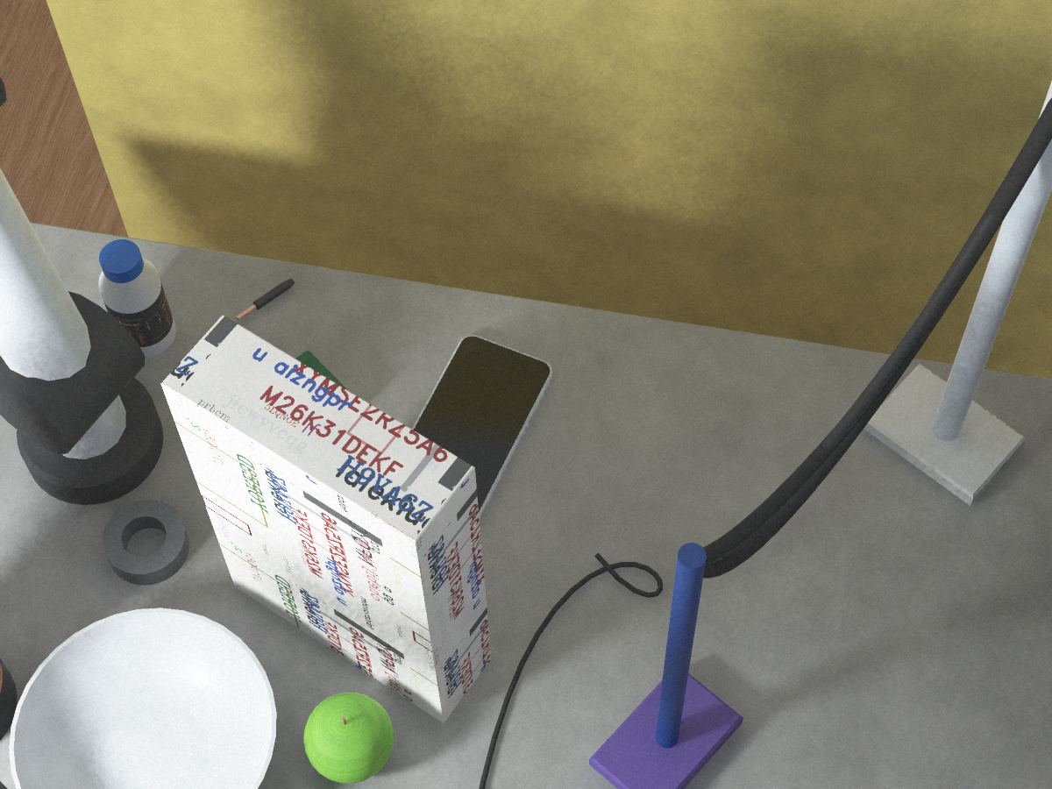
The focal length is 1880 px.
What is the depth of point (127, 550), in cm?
136.8
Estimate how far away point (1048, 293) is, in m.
1.610
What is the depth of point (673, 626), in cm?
109.7
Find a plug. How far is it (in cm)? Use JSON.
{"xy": [267, 297], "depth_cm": 146.8}
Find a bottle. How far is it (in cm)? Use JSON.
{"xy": [136, 296], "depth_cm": 138.4}
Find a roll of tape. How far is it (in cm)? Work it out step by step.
Location: (139, 521)
Opposite edges: (130, 503), (161, 582)
Size in pixels = sqrt((161 - 130)^2 + (582 - 503)^2) = 85 px
Physical size: about 6.3 cm
Distance from the camera = focal length * physical size / size in pixels = 1880 * 6.3 / 85 = 139.3 cm
